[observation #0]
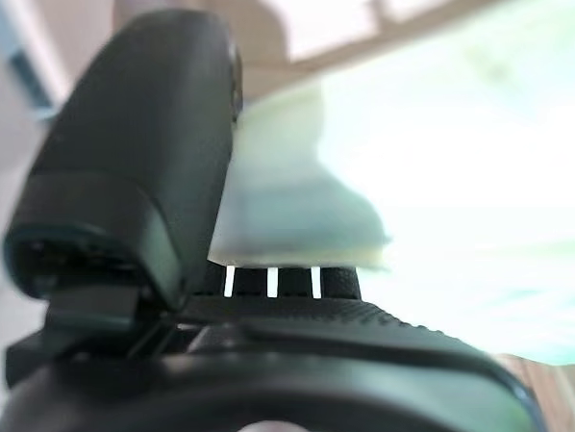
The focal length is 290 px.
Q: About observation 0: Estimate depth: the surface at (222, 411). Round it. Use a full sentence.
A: The distance from the camera to the surface at (222, 411) comes out to 0.04 m.
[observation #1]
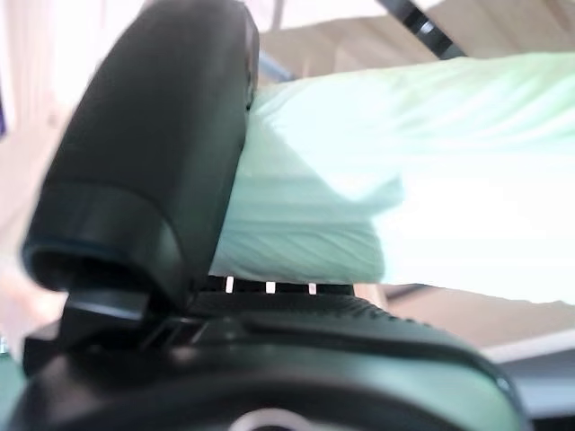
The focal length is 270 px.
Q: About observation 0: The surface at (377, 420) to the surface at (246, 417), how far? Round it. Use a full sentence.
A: The estimated distance from the surface at (246, 417) to the surface at (377, 420) is 0.02 m.
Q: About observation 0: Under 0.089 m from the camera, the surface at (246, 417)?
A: Yes
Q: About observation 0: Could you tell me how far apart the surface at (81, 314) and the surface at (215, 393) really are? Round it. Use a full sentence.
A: The distance of the surface at (81, 314) from the surface at (215, 393) is about 0.03 m.
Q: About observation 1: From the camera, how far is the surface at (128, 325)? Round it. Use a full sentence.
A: The surface at (128, 325) lies at roughly 0.05 m from the camera.
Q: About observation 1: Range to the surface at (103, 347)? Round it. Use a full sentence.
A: The range from the camera to the surface at (103, 347) is 0.05 m.
